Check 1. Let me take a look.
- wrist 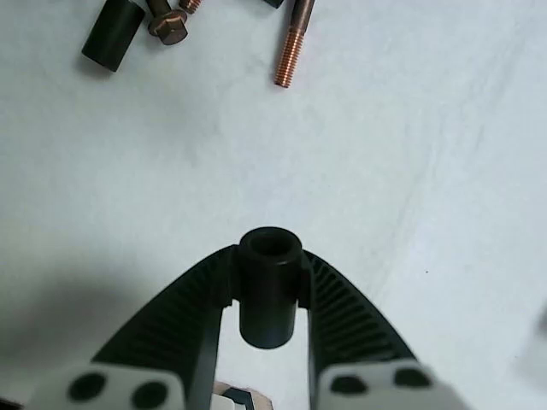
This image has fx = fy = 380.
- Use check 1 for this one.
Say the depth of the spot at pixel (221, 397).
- approximately 9.2 in
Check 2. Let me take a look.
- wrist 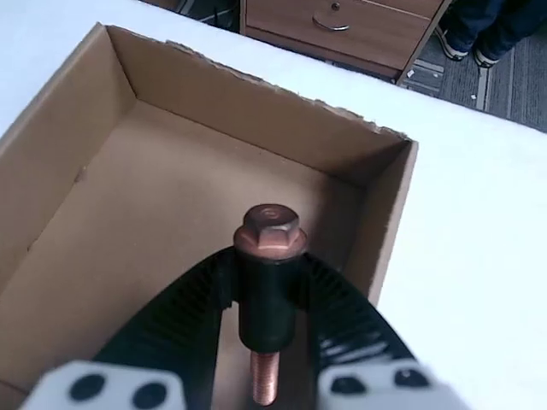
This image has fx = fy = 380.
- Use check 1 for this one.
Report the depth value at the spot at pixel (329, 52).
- approximately 8.3 in
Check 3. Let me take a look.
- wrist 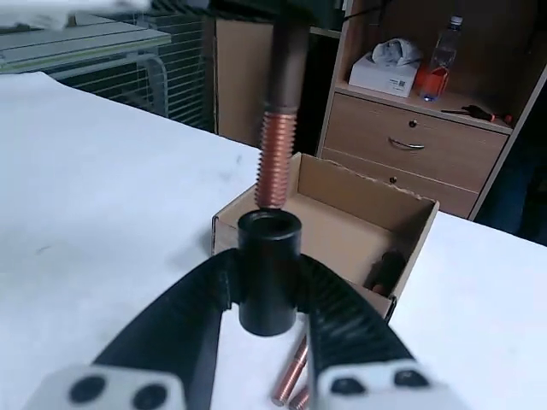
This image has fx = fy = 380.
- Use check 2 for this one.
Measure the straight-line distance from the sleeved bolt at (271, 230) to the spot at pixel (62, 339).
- approximately 4.6 in
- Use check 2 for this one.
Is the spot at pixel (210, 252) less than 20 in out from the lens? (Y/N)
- Y
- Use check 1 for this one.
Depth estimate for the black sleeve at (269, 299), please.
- approximately 5.2 in
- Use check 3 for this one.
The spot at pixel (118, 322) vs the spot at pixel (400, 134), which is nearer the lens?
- the spot at pixel (118, 322)
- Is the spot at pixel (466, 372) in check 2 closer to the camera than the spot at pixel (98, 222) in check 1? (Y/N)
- Y
